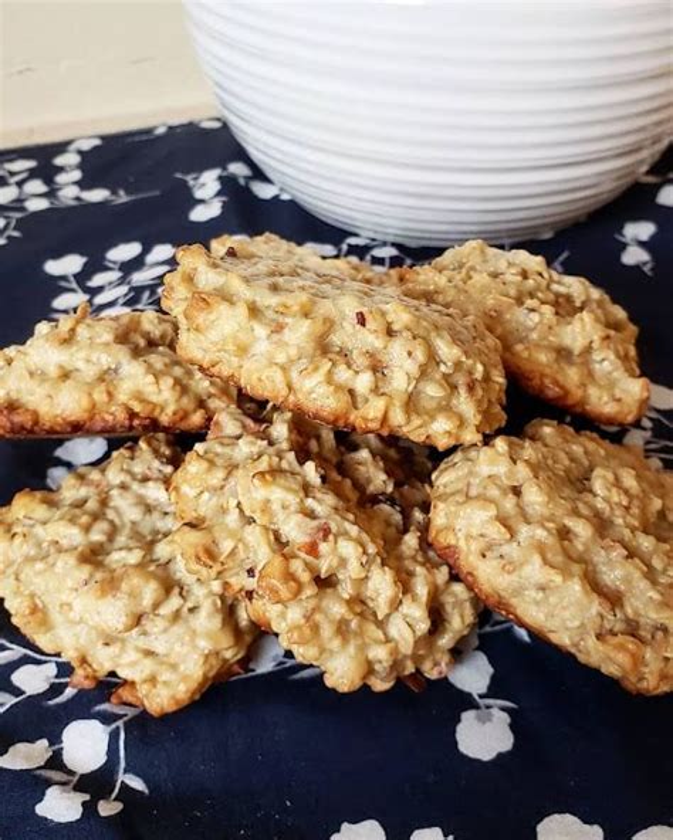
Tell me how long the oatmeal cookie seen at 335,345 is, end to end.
7.2 centimetres.

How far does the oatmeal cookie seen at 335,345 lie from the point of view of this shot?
34.1 centimetres.

